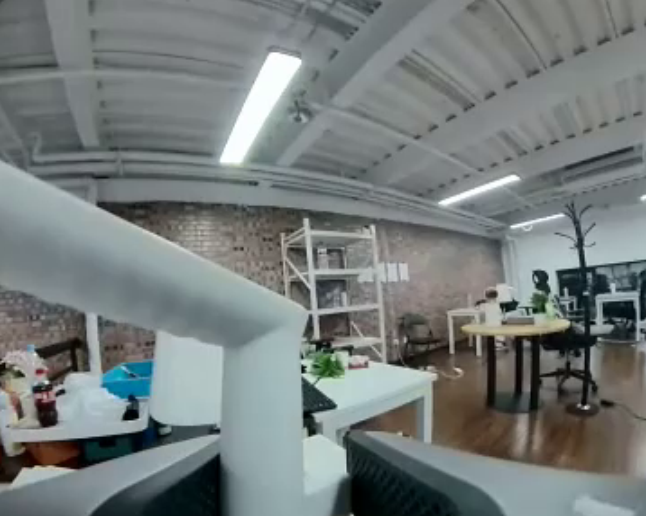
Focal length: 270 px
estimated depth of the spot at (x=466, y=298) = 5.7 metres
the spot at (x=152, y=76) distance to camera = 1.5 metres
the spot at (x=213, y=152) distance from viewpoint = 3.1 metres
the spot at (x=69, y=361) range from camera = 1.8 metres
